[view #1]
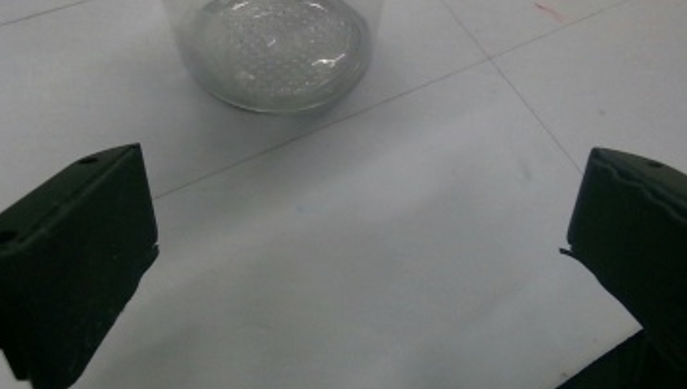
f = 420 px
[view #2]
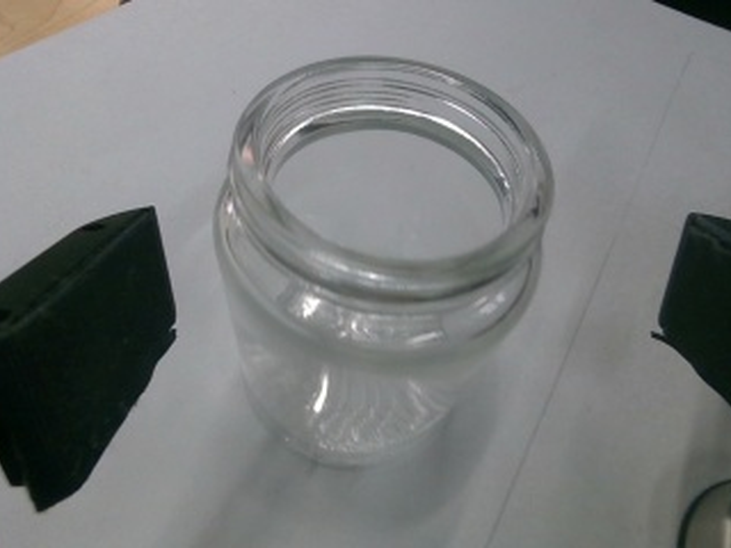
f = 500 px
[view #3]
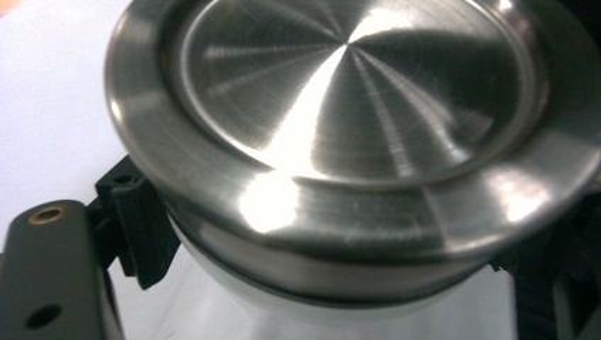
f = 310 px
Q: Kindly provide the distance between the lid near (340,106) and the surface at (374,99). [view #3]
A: roughly 0.9 cm
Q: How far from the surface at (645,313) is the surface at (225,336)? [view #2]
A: Best guess: 17.4 cm.
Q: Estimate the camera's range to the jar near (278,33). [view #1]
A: Roughly 16.4 cm.
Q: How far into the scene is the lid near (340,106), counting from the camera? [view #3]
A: Somewhere near 7.3 cm.
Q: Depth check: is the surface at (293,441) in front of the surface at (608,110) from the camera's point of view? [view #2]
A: yes
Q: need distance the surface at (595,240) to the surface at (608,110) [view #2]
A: About 11.1 cm, straight-line.
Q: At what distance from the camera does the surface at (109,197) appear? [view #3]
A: The camera is 7.6 cm from the surface at (109,197).
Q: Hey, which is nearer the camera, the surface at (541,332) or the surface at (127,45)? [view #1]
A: Pretty sure it's the surface at (541,332).
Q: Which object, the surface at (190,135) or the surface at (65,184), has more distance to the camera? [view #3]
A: That's the surface at (65,184).
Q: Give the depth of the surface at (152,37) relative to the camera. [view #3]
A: Around 8.1 cm.
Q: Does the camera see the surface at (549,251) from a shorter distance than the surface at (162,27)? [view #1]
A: yes
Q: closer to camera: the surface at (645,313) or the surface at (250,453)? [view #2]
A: The surface at (250,453) is the nearer one.
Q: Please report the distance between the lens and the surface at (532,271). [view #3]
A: I'd estimate 7.7 cm.
